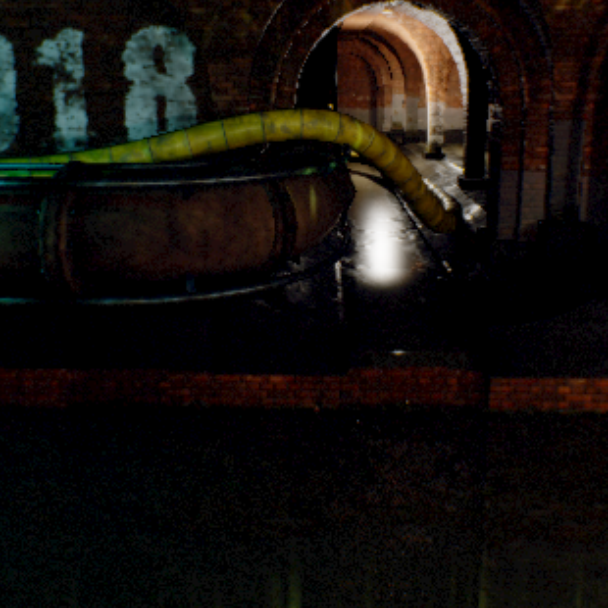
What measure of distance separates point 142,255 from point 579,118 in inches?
267

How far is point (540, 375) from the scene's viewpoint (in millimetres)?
8011

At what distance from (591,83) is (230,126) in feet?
17.3

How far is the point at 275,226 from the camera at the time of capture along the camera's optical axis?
6053 mm

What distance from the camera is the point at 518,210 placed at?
31.4ft

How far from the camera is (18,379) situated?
27.2ft

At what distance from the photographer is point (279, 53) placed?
8.73 metres

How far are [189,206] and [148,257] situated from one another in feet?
1.92

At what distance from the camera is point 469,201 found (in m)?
13.3

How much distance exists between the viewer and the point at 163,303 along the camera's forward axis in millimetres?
5743

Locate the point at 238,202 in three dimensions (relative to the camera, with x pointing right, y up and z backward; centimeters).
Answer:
(-62, 99, -584)

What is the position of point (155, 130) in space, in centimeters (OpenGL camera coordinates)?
(-228, 270, -929)

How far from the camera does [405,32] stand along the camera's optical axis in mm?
17442

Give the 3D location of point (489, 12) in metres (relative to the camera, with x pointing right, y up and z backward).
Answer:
(2.69, 4.23, -8.47)

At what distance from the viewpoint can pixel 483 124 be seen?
14083mm
